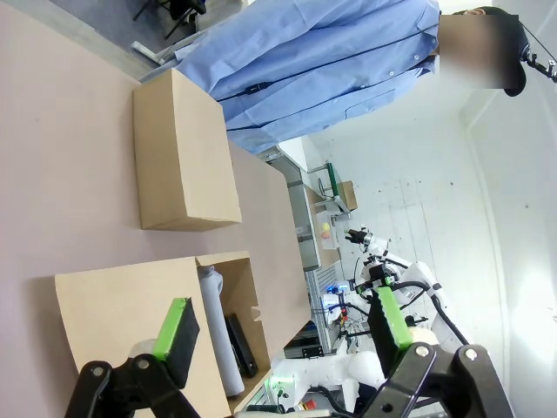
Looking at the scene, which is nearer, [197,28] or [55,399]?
[55,399]

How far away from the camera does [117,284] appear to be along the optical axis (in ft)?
0.969

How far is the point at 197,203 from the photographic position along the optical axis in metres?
0.431

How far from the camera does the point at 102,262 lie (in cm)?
34.7

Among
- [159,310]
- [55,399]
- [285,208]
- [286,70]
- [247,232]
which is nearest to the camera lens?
[55,399]

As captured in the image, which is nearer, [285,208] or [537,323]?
[285,208]

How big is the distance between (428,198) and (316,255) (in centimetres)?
201.7

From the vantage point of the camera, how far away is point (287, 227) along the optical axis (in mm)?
1135

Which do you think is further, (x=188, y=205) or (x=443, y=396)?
(x=188, y=205)

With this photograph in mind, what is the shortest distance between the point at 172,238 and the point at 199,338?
19.0 cm

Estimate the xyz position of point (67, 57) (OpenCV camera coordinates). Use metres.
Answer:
(-0.291, -0.216, 0.328)

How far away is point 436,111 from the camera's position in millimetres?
3435

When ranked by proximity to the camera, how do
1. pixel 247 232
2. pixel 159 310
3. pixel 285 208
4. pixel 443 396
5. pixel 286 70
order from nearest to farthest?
1. pixel 443 396
2. pixel 159 310
3. pixel 286 70
4. pixel 247 232
5. pixel 285 208

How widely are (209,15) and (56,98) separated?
7.017 ft

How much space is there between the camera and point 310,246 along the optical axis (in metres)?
2.381

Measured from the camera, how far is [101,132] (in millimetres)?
384

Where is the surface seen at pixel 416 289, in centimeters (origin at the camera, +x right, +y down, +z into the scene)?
(51.7, 28.4, 108.2)

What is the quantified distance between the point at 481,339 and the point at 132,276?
4.029 m

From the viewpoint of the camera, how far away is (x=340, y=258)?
3276 mm

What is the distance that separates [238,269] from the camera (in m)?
0.584

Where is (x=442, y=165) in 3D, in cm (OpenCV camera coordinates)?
(201.8, -58.6, 349.5)

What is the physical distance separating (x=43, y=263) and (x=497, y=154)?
384.3 cm

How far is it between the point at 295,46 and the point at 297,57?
1.03 inches
